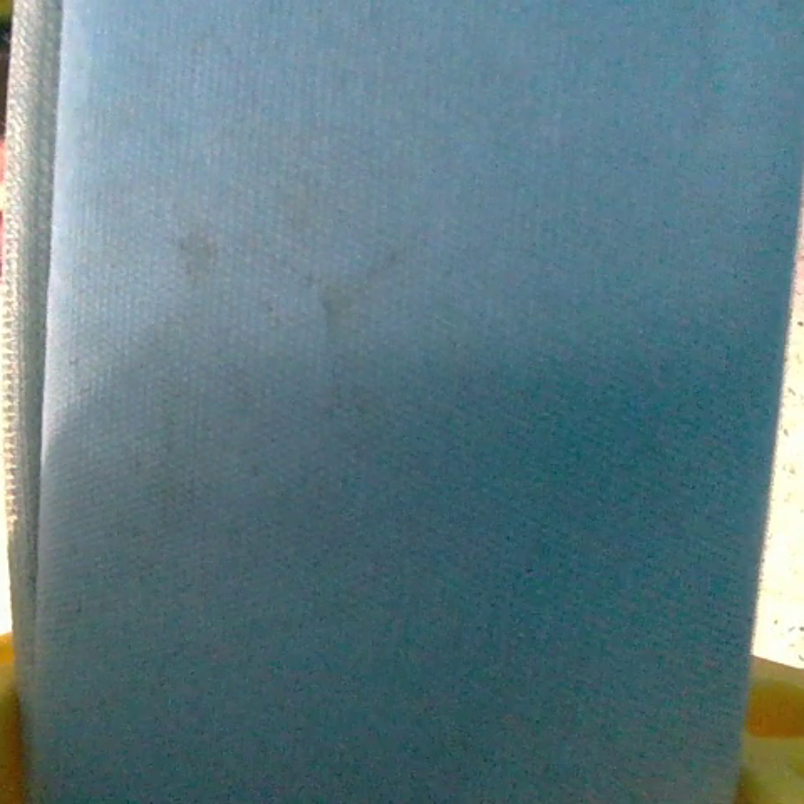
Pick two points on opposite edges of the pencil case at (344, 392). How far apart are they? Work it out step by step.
Real span: about 7.0 cm
Endpoints: (6, 356), (775, 439)
Span in the image = sqrt((775 - 6)^2 + (439 - 356)^2) = 773 px
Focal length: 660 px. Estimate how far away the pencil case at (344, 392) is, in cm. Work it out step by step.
Depth = focal length * real span / span in the image = 660 * 7.0 / 773 = 6.0 cm
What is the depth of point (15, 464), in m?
0.064
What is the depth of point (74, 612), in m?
0.060
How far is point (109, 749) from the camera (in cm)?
6.0
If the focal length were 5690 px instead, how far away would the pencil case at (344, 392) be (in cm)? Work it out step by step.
Depth = focal length * real span / span in the image = 5690 * 7.0 / 773 = 51.5 cm
